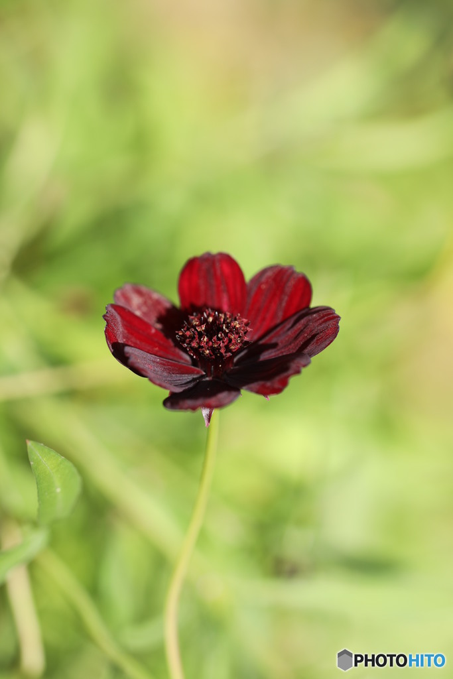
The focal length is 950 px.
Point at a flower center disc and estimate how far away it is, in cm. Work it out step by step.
Location: (213, 334)
Opposite edges: (176, 338), (248, 331)
Span in the image = √((248 − 176)² + (338 − 331)²) = 72 px
True span ≈ 1.3 cm
Depth = focal length × true span / span in the image = 950 × 1.3 / 72 = 17.2 cm
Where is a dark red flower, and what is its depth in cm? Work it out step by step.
Location: (220, 332)
Opposite edges: (108, 342), (338, 319)
Span in the image = √((338 − 108)² + (342 − 319)²) = 231 px
True span ≈ 4.1 cm
Depth = focal length × true span / span in the image = 950 × 4.1 / 231 = 16.9 cm
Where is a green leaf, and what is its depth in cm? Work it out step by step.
Location: (53, 482)
Opposite edges: (41, 443), (62, 518)
Span in the image = √((62 − 41)² + (518 − 443)²) = 78 px
True span ≈ 1.3 cm
Depth = focal length × true span / span in the image = 950 × 1.3 / 78 = 15.8 cm
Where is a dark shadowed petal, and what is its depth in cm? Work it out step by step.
Location: (295, 336)
Opposite edges: (234, 362), (339, 318)
Span in the image = √((339 − 234)² + (362 − 318)²) = 114 px
True span ≈ 2.0 cm
Depth = focal length × true span / span in the image = 950 × 2.0 / 114 = 16.7 cm
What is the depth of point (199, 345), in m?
0.166
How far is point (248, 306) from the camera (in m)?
0.177
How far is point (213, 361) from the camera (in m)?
0.167
